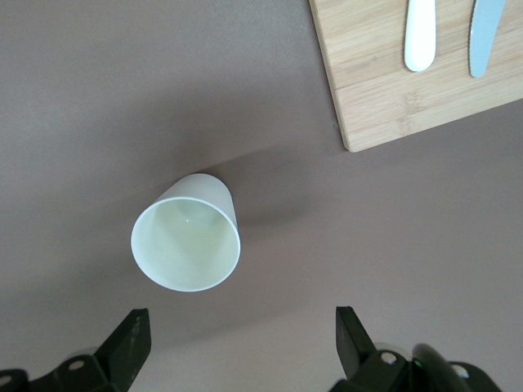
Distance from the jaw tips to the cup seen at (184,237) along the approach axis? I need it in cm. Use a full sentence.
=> The approach depth from the fingertips to the cup seen at (184,237) is about 11.5 cm.
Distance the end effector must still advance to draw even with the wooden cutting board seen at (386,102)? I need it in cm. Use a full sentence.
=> The approach depth from the fingertips to the wooden cutting board seen at (386,102) is about 10.4 cm.
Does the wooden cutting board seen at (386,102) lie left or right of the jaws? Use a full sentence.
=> Measured against the claw, the wooden cutting board seen at (386,102) lies right.
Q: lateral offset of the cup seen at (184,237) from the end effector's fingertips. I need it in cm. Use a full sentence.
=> Lining my fingers up with the cup seen at (184,237) takes a sideways move of 5.7 cm left.
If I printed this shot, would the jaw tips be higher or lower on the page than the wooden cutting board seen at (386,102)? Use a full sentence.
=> The jaw tips are lower in the shot.
